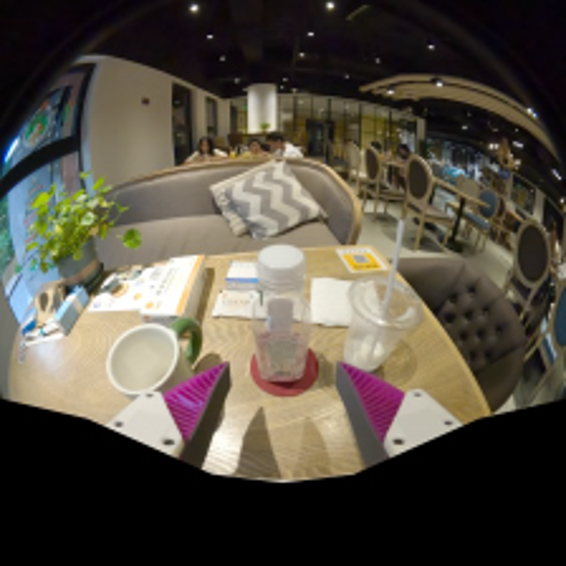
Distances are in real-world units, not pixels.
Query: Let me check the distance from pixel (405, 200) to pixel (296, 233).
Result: approximately 175.8 centimetres
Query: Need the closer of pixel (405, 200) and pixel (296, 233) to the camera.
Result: pixel (296, 233)
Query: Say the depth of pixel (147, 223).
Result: approximately 119.1 centimetres
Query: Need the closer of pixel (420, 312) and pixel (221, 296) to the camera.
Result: pixel (420, 312)
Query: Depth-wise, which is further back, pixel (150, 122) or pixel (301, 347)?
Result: pixel (150, 122)
